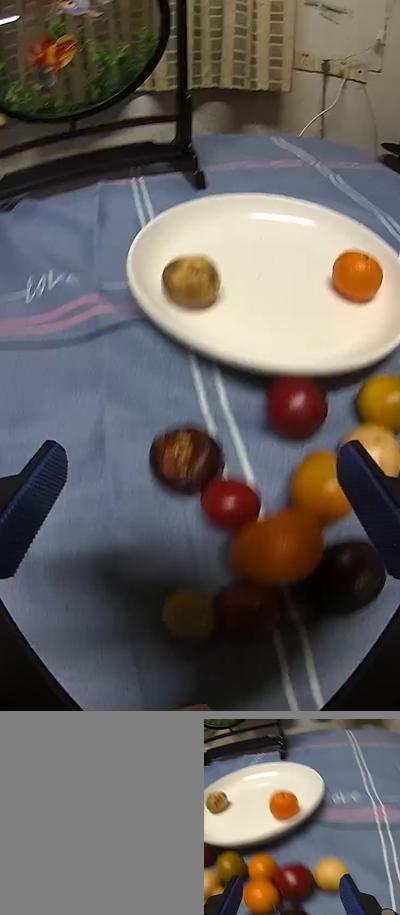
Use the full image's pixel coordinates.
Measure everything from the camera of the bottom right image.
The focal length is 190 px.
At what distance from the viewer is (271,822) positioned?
0.295m

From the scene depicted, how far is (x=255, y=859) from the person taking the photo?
21.0 cm

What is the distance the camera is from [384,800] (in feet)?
0.977

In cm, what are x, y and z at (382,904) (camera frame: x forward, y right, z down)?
(16.9, 8.8, 9.2)

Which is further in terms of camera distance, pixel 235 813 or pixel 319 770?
pixel 319 770

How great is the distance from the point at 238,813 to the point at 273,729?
3.286ft

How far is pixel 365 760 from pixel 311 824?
0.832ft

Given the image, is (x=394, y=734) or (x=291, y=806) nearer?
(x=291, y=806)

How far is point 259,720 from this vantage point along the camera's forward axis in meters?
1.095

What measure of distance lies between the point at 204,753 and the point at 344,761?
0.510 meters

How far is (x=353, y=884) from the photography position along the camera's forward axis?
100mm

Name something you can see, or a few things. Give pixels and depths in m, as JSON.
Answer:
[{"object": "white plate", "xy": [313, 779], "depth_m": 0.348}, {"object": "orange fruit", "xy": [283, 805], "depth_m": 0.275}]

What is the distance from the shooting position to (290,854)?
0.797ft

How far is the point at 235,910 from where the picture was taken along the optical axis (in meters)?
0.091

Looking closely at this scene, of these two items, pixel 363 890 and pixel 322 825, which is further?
pixel 322 825

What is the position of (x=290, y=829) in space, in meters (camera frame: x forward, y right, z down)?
(0.251, -0.015, 0.017)

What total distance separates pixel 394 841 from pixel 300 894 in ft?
0.488

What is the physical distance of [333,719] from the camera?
3.488ft
